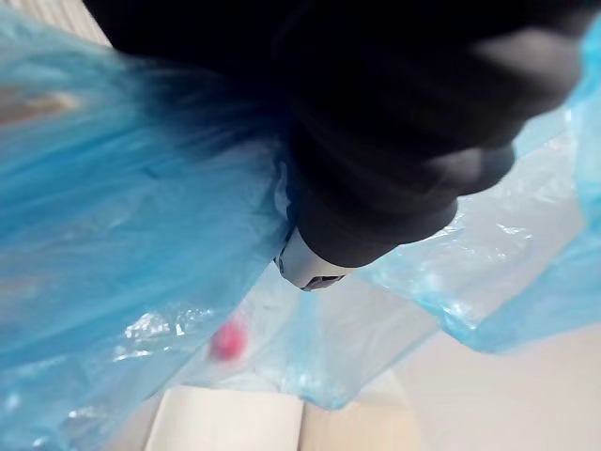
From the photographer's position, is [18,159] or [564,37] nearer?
[564,37]

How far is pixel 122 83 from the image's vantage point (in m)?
0.107

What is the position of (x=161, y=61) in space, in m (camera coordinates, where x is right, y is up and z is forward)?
(-0.056, 0.065, 0.108)

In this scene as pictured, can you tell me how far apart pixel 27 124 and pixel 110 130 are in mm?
24

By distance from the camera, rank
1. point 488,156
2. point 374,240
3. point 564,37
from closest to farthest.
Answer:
point 564,37
point 488,156
point 374,240

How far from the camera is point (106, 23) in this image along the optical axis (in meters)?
0.100

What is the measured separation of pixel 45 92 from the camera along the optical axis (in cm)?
10.0

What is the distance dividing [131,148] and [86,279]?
5.1 cm

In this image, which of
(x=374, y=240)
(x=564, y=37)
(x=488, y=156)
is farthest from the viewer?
(x=374, y=240)

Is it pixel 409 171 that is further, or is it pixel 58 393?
pixel 58 393

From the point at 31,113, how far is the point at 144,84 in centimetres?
3.8

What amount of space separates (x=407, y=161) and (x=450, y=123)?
12 mm

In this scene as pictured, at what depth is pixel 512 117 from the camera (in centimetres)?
5.5

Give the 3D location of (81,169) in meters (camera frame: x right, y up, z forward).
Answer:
(-0.081, 0.023, 0.101)

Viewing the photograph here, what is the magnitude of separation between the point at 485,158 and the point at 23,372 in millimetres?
162

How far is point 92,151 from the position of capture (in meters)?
0.103

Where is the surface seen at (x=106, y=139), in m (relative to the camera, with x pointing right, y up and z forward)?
(-0.075, 0.035, 0.105)

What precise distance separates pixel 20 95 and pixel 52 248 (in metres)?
0.055

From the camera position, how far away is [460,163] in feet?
0.219

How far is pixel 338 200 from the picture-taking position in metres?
0.087

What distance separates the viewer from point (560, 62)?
47 millimetres

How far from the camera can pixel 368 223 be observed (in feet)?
0.296

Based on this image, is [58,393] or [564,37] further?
[58,393]
